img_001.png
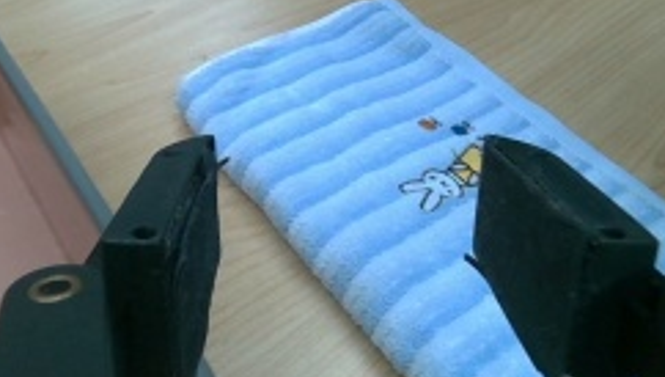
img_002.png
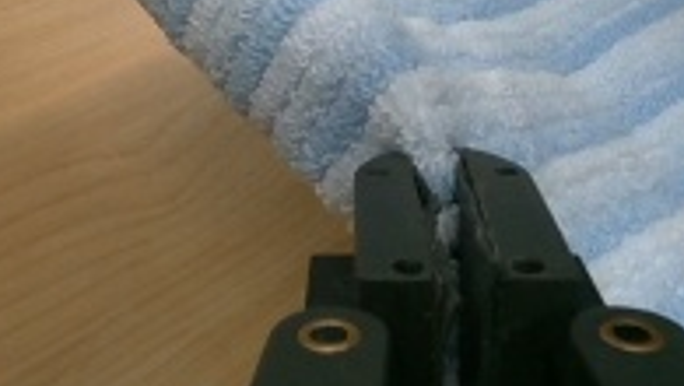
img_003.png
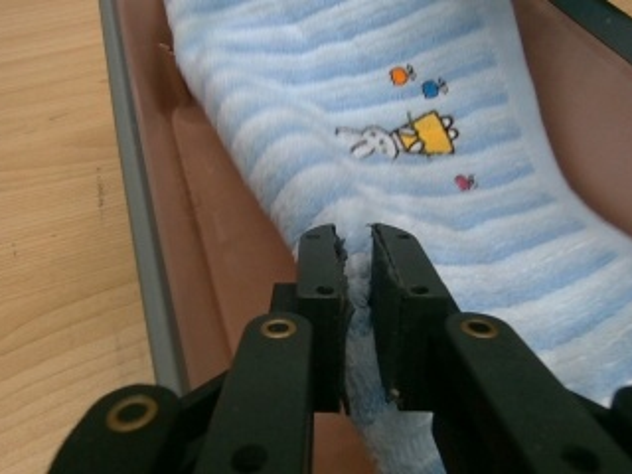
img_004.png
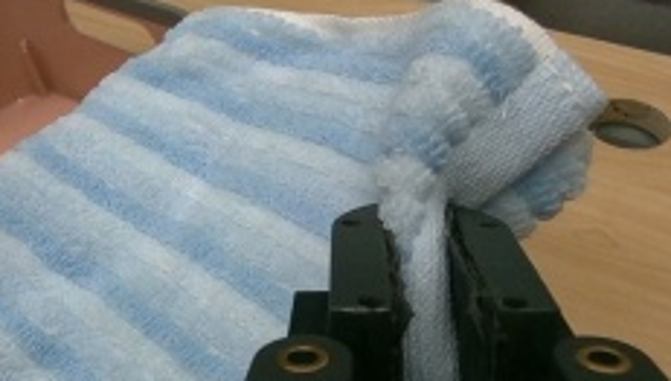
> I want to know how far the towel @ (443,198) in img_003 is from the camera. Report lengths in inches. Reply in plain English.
I'd say 7.5 inches.
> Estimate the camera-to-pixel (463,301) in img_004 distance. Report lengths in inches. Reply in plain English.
Roughly 3.4 inches.
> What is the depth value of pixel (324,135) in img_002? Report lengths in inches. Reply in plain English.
4.8 inches, roughly.
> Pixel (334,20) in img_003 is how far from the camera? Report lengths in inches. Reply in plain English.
8.4 inches or so.
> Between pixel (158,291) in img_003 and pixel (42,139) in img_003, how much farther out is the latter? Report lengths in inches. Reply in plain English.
Just about 5.7 inches.
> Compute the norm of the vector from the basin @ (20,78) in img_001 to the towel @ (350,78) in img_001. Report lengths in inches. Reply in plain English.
Approximately 6.8 inches.
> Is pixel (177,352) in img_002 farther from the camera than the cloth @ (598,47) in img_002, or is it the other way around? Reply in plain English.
It would be pixel (177,352) in img_002.
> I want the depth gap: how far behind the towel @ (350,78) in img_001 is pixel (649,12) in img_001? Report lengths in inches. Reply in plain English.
Estimated 3.5 inches.
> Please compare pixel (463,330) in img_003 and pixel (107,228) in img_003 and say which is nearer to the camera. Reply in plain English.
Pixel (463,330) in img_003 is closer to the camera.
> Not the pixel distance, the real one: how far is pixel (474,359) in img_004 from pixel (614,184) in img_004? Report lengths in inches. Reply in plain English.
Somewhere around 11.1 inches.
